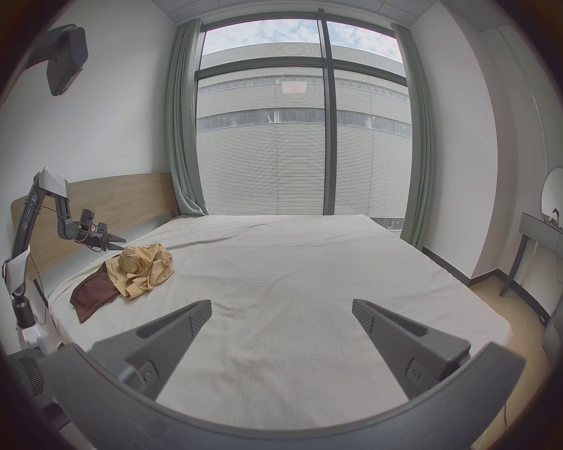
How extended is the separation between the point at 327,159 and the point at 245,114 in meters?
0.943

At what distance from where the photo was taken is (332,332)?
1.034 feet

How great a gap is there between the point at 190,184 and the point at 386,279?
5.554 feet

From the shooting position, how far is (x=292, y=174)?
1.486 m

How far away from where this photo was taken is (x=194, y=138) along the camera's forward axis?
123.8cm

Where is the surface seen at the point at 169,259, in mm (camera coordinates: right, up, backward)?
(-485, -150, -557)

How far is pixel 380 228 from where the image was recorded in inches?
41.09

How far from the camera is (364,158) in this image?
4.355 ft

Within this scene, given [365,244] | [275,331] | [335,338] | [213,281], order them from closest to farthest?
[335,338], [275,331], [213,281], [365,244]

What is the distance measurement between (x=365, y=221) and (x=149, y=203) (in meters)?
1.910

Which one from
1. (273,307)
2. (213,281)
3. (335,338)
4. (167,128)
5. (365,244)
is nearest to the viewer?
(335,338)

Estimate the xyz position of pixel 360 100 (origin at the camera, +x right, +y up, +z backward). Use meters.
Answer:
(0.805, 1.269, -1.163)

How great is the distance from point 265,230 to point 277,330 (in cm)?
75.6

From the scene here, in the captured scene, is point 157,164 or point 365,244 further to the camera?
point 157,164

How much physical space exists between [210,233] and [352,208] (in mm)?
1335

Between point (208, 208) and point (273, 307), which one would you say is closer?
point (273, 307)

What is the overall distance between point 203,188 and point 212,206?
0.718ft

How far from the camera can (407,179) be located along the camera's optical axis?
134.6 cm

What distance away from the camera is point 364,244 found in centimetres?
79.2

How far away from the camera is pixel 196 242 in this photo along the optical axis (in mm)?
828

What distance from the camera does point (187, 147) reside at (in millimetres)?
1237

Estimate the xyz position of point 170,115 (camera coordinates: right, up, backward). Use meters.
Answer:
(-1.112, 1.097, -1.093)

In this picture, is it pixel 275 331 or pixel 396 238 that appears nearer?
pixel 275 331
